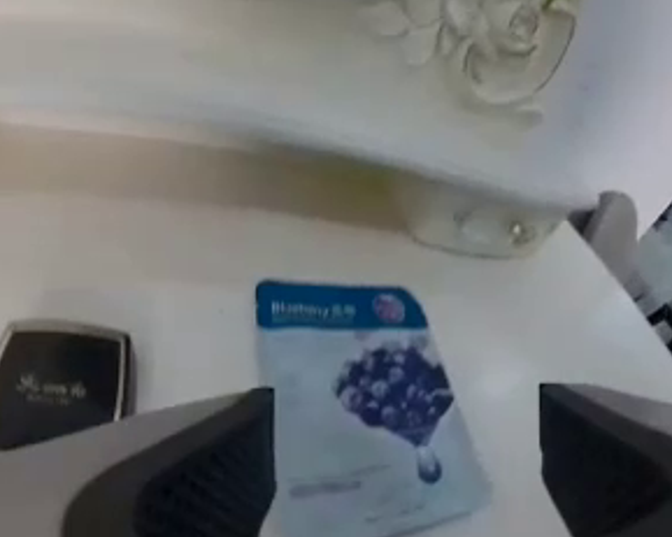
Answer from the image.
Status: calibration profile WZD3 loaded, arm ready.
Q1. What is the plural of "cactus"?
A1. Cacti or cactuses

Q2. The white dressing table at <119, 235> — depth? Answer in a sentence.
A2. The depth is 222 mm.

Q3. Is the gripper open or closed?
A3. It's open.

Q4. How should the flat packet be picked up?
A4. Pinch it gently by an edge so it doesn't get creased or torn.

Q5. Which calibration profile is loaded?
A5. WZD3

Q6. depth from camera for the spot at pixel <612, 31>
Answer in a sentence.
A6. I'd say 267 mm.

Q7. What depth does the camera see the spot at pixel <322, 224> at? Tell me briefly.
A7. Close to 285 mm.

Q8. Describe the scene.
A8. A gripper is held over a glossy white surface with a flat blue and pale packet lying on it. A dark, square-looking item with a shiny rim sits at the left. Behind them is a white raised section decorated with a carved flower.

